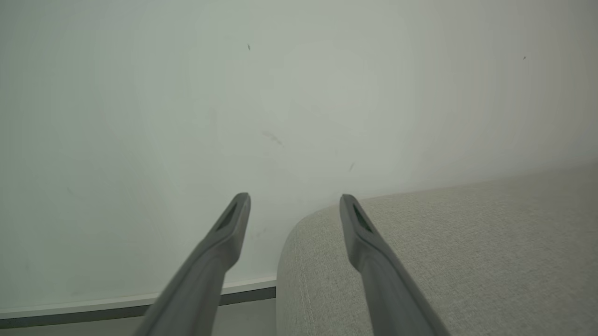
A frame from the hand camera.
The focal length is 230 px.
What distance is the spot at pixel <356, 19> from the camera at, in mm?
Around 384 millimeters.

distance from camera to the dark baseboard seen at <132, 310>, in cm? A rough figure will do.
59 centimeters from the camera.

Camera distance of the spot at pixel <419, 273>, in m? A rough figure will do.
Around 0.21 meters.

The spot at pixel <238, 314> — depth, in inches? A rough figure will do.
Roughly 23 inches.

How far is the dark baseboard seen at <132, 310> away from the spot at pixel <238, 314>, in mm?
Estimated: 288 millimeters.

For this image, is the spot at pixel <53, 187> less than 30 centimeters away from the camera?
No

